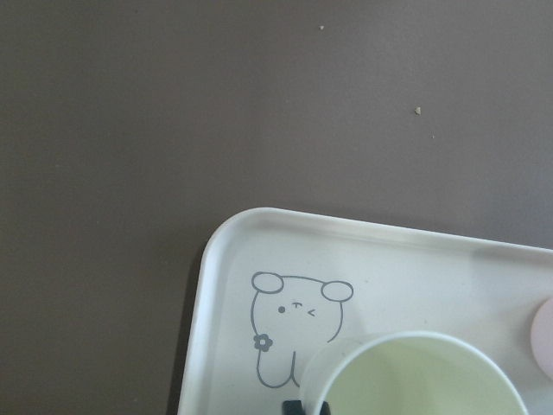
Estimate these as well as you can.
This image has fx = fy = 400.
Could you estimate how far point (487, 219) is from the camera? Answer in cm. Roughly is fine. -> Roughly 26 centimetres from the viewpoint.
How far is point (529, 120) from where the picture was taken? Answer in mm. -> The camera is 267 millimetres from point (529, 120).
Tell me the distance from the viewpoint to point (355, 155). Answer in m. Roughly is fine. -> It's 0.25 metres away.
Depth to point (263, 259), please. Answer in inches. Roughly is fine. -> Somewhere near 9 inches.
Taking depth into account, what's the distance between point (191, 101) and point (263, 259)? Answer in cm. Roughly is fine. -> About 10 centimetres, straight-line.
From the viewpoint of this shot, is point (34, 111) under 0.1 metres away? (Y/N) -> N.
